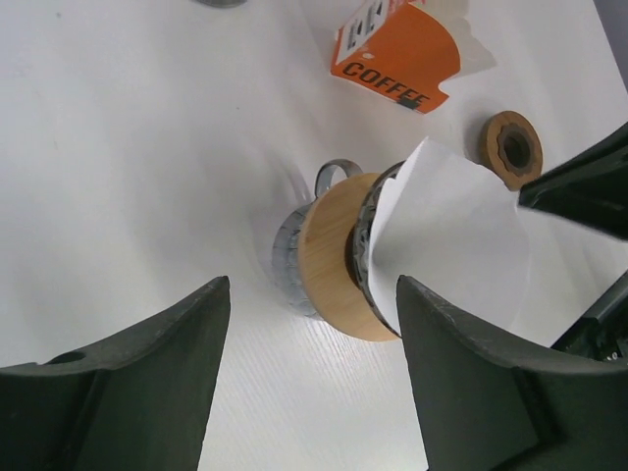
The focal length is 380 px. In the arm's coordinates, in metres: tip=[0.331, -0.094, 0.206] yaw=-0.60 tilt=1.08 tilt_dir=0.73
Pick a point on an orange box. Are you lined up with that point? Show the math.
Orange box: at (395, 51)
Going straight down, the gripper lands at: (223, 290)
Offset right in the image ≈ 0.132 m
Offset up in the image ≈ 0.211 m
Image right, in the arm's axes = (cos(yaw), sin(yaw)) = (cos(-0.60), sin(-0.60)) = (0.825, -0.565)
Image up, in the arm's axes = (-sin(yaw), cos(yaw)) = (0.565, 0.825)
Move = offset right × image right + offset up × image up = 0.132 × (0.825, -0.565) + 0.211 × (0.565, 0.825) = (0.228, 0.099) m
Goal = tip + move = (0.331, -0.094) + (0.228, 0.099) = (0.559, 0.005) m
Distance to move = √(0.228² + 0.099²) = 0.249 m
Lined up (within 0.02 m)? 0.249 ≥ 0.02, so no
